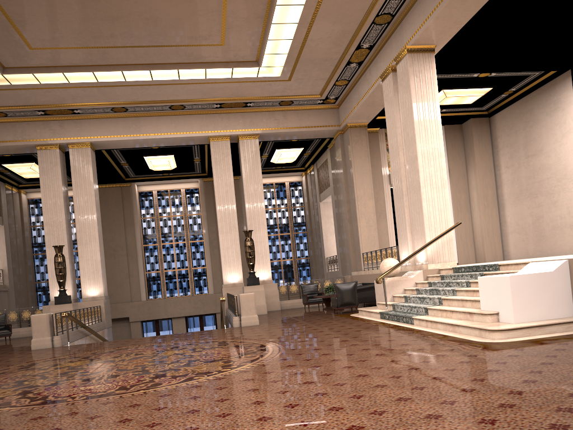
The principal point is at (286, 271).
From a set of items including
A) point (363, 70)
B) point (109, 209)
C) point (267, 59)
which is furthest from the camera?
point (109, 209)

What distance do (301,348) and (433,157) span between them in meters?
6.80

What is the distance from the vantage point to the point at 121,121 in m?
16.9

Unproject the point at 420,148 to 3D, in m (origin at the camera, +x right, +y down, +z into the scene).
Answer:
(3.22, -2.97, 11.84)

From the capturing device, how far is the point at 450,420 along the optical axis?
11.0 ft

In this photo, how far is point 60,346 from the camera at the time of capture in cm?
1151

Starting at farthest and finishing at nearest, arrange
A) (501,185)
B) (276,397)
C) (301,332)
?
(501,185) → (301,332) → (276,397)

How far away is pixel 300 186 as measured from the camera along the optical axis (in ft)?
83.6

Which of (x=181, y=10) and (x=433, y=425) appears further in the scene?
(x=181, y=10)

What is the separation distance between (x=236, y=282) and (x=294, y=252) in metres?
8.21

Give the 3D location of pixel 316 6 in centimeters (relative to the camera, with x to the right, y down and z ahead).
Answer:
(71, -617, 1147)

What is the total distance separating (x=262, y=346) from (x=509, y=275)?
3.95 meters

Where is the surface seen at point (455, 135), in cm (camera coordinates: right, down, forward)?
(648, -524, 1895)

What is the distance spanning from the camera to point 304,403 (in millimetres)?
4162

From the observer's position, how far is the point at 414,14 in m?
11.4

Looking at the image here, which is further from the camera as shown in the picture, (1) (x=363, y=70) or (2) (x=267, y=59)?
(1) (x=363, y=70)

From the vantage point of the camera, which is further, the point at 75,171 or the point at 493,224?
the point at 493,224

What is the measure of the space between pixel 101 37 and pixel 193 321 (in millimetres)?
14366

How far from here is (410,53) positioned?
11.9 metres

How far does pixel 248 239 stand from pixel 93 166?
6.08m

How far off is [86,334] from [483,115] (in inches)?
616

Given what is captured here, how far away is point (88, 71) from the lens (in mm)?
13672

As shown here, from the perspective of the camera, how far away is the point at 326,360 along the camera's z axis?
6.20m
